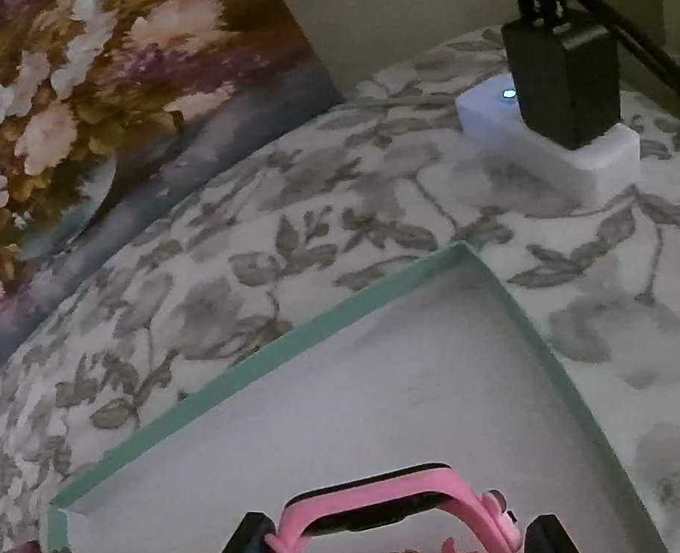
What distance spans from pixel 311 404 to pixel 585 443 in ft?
0.407

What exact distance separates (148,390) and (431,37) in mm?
422

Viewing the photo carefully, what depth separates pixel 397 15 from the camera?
419mm

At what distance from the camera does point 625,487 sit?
0.114 metres

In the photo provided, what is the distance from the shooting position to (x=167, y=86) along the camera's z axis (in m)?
0.367

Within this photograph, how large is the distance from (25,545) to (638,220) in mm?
469

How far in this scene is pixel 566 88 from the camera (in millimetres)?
179

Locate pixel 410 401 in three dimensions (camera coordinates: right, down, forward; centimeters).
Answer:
(3.0, 5.3, 18.8)

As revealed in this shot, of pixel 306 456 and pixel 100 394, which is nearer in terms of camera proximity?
pixel 306 456

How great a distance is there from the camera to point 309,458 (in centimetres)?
19.3

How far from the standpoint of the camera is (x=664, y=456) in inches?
5.06

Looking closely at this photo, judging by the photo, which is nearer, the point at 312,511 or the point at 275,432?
the point at 312,511

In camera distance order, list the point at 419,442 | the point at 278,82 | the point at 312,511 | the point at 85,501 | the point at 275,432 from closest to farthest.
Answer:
the point at 312,511
the point at 419,442
the point at 275,432
the point at 85,501
the point at 278,82

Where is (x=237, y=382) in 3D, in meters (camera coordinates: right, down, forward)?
(-0.050, 0.050, 0.215)

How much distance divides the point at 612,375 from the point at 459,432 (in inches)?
2.70

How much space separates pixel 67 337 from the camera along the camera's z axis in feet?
1.304

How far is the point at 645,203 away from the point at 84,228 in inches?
18.64

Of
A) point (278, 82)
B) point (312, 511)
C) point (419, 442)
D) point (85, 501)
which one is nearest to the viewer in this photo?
point (312, 511)

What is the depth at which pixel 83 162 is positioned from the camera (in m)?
0.387

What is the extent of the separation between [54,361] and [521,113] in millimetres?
440

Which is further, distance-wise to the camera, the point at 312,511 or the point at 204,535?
the point at 204,535

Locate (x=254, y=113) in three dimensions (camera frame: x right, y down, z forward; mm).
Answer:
(-79, -152, 398)

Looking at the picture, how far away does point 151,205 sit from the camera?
0.427 metres
